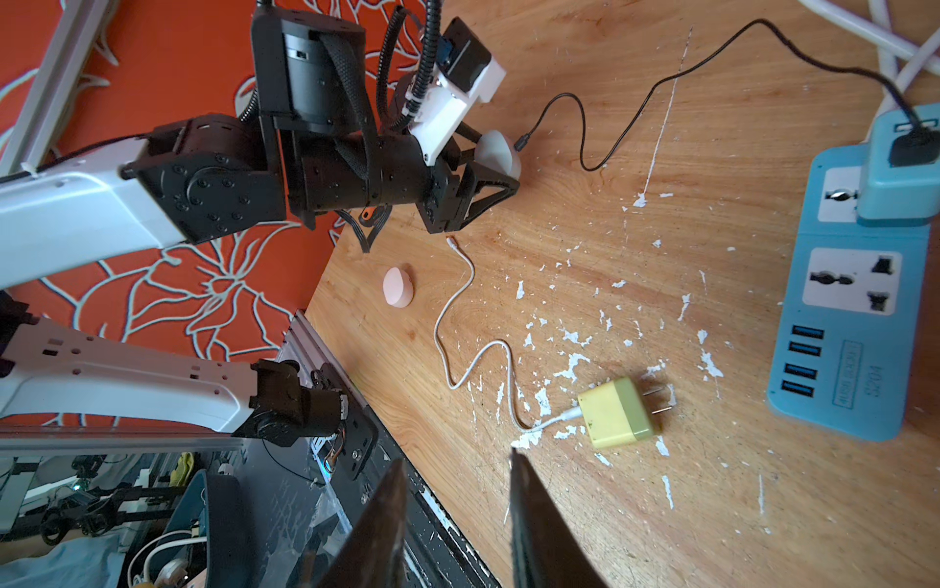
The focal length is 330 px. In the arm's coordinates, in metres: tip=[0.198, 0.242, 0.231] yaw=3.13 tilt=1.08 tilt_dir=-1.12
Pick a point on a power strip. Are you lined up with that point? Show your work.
Power strip: pixel (843, 352)
Spot straight below the gripper: (648, 465)
Gap right in the picture ~ 0.115 m
Gap up in the picture ~ 0.055 m
Picture right, in the arm's axes = (cos(yaw), sin(yaw)) = (cos(3.13), sin(3.13)) = (-1.000, 0.012)
Picture up, in the arm's axes = (-sin(yaw), cos(yaw)) = (-0.012, -1.000)
Move = gap right * picture right + gap up * picture up = 0.115 * (-1.000, 0.012) + 0.055 * (-0.012, -1.000) = (-0.116, -0.054) m
Goal = tip + move = (0.198, 0.242) + (-0.116, -0.054) = (0.082, 0.188) m
Distance to move = sqrt((-0.116)**2 + (-0.054)**2) = 0.128 m
Lined up (within 0.02 m)? 0.128 >= 0.02, so no
